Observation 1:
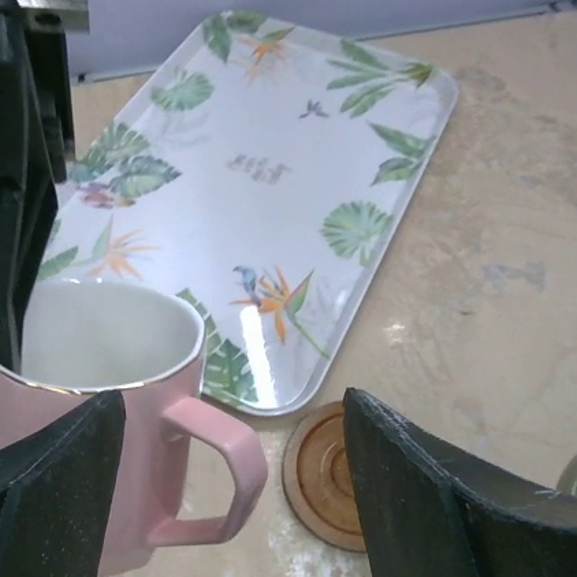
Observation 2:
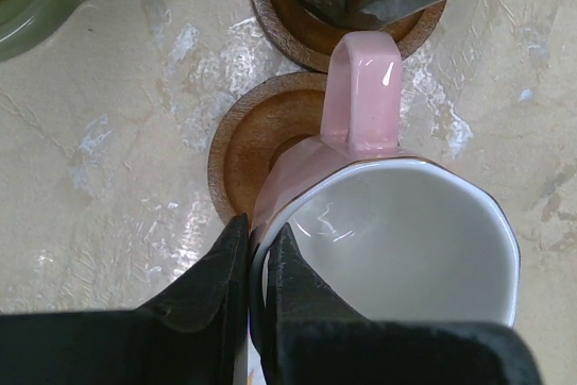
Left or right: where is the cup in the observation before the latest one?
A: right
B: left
B

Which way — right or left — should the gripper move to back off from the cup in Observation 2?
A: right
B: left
B

